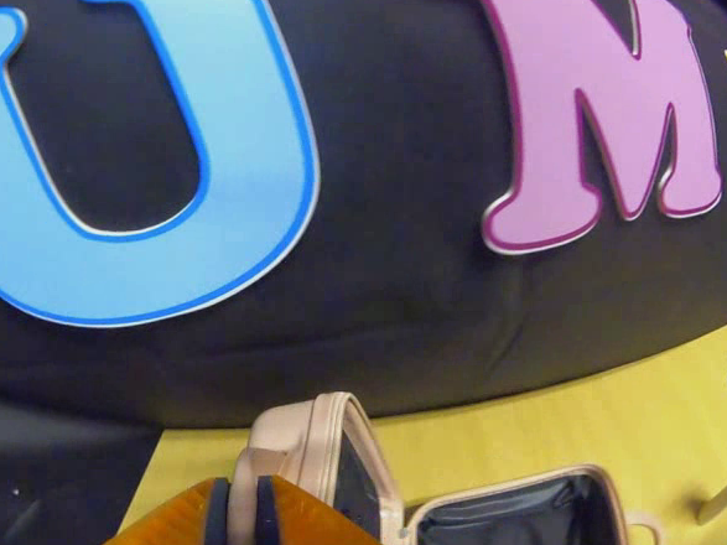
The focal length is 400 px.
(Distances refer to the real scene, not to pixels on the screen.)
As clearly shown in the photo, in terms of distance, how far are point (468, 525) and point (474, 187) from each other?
0.372 meters

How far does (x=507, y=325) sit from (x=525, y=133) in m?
0.207

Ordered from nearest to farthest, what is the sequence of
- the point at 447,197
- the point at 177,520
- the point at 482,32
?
the point at 177,520, the point at 482,32, the point at 447,197

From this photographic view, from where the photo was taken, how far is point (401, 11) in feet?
0.643

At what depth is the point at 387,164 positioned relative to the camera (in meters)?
0.263

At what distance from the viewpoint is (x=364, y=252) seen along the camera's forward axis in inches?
12.03

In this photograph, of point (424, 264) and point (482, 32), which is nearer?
point (482, 32)

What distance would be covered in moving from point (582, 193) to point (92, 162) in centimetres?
35.7

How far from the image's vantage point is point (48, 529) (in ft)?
1.156

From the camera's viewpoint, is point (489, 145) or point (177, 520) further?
point (489, 145)

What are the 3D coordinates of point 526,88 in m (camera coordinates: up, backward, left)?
(0.136, -0.225, -0.118)

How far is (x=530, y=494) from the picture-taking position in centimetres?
33.9

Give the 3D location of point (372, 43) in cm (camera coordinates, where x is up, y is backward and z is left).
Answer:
(15.9, -21.1, -1.7)

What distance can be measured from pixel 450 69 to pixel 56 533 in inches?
31.67

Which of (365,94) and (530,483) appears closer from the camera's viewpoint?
(365,94)

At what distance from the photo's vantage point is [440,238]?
303 millimetres

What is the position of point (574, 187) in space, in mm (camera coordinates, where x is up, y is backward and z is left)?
(74, -271, -167)

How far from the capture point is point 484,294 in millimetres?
343

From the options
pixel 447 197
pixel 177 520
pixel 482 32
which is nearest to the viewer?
pixel 177 520

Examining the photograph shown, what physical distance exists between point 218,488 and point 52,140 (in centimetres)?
26.5

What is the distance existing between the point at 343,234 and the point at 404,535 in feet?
1.049

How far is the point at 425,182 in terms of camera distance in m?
0.273

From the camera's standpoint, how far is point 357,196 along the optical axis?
27.5cm
